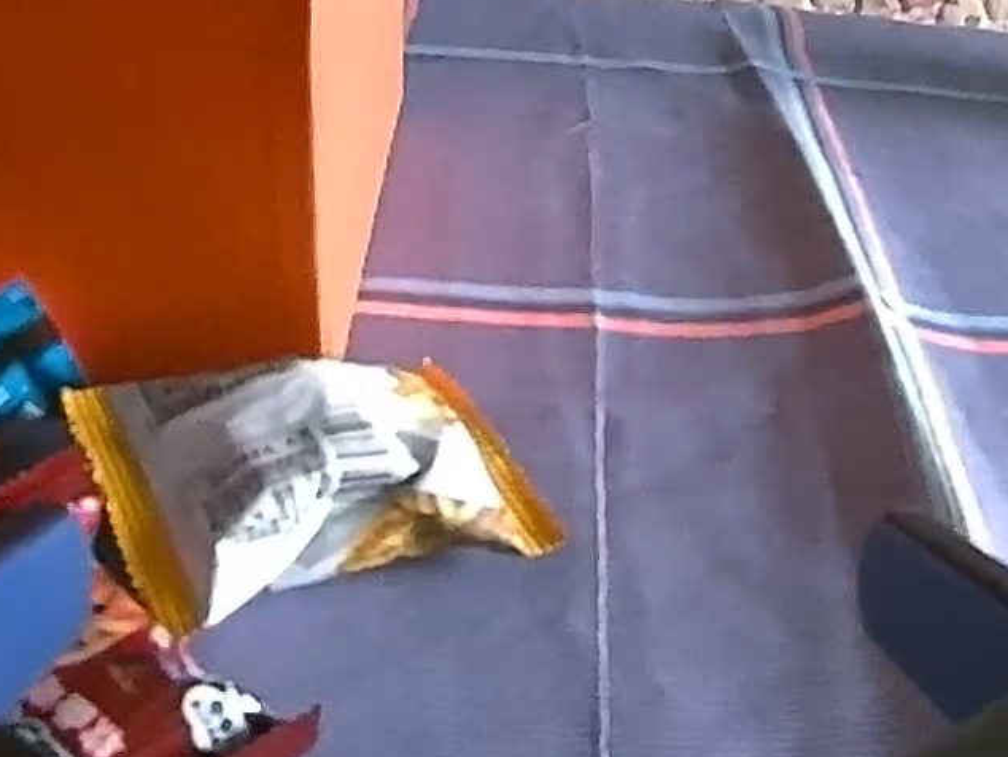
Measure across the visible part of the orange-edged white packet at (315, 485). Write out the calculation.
True size ~ 4.3 cm
Edge pixels: (287, 362), (335, 572)
Size in pixels = sqrt((335 - 287)**2 + (572 - 362)**2) = 215 px
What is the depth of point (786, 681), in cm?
20.4
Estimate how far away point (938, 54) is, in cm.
47.9
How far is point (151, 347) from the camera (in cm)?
25.7
